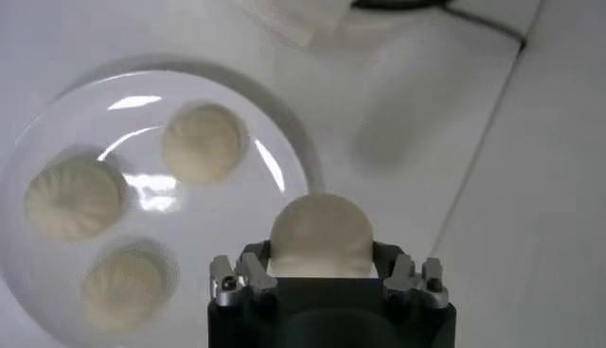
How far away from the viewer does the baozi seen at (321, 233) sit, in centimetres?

The baozi seen at (321, 233) sits about 21.9 cm away.

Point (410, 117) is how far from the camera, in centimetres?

It's about 41.2 cm away.

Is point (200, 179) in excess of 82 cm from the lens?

Nope.

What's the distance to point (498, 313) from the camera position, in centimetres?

Its depth is about 48.1 cm.

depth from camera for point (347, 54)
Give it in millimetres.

The camera is 386 mm from point (347, 54).

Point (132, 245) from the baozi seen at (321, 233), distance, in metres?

Around 0.260 m, point to point.

